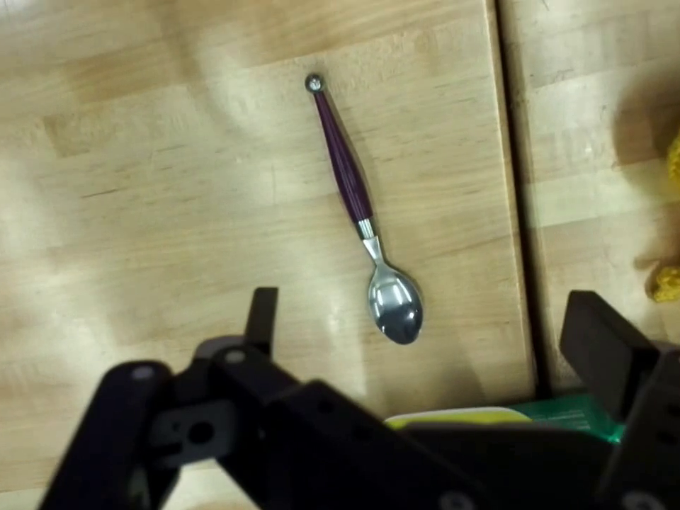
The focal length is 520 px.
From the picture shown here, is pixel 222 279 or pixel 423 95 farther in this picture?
pixel 222 279

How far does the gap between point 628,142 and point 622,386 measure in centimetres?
20.9

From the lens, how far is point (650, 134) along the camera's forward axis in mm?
292

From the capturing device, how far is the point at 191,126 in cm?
30.7

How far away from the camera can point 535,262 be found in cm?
32.0

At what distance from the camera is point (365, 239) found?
313 mm

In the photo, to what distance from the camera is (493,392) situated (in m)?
0.34

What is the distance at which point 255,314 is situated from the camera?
143 millimetres

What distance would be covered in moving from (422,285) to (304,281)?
7.4 cm

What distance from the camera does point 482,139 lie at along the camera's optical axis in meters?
0.30

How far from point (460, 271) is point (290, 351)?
0.12 m

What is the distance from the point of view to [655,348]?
12.9 cm

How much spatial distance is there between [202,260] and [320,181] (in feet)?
0.30

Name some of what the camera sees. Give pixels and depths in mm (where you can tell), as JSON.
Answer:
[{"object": "green packet", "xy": [571, 411], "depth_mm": 325}, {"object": "yellow bowl", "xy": [462, 417]}]

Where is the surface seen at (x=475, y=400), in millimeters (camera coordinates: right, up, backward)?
(90, -97, -348)

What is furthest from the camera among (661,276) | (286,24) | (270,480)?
(661,276)

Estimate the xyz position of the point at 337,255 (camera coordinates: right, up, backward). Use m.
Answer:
(-0.002, 0.000, -0.324)

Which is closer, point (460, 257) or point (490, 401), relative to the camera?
point (460, 257)
